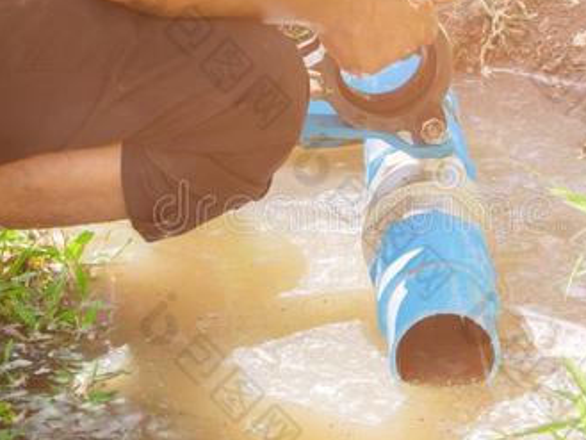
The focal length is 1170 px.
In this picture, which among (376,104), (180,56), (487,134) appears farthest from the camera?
(487,134)

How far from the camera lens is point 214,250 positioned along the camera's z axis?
2.67 metres

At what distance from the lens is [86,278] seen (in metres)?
2.41

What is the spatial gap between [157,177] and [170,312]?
0.46 meters

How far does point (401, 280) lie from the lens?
2.11 meters

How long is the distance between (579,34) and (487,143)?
1.74 feet

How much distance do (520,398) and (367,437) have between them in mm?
295

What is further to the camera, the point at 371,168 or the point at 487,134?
the point at 487,134

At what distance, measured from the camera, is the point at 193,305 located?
244cm

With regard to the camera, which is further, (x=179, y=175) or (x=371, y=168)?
(x=371, y=168)

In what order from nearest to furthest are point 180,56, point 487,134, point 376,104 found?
point 180,56
point 376,104
point 487,134

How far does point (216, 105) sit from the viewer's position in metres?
2.01

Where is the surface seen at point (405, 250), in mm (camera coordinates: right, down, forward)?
(208, 56, 2168)

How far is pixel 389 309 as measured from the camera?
210cm

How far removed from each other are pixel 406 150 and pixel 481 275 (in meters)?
0.39

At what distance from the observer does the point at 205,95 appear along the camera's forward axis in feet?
6.55

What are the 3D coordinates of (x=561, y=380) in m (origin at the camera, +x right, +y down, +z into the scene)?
(0.49, 0.29, 2.13)

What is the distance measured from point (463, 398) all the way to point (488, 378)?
2.5 inches

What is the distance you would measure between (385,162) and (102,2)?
2.54 ft

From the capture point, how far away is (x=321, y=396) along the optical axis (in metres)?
2.14

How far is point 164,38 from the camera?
195cm

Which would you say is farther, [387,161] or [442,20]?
[442,20]

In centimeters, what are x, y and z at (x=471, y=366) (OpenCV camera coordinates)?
(33, 27, 216)
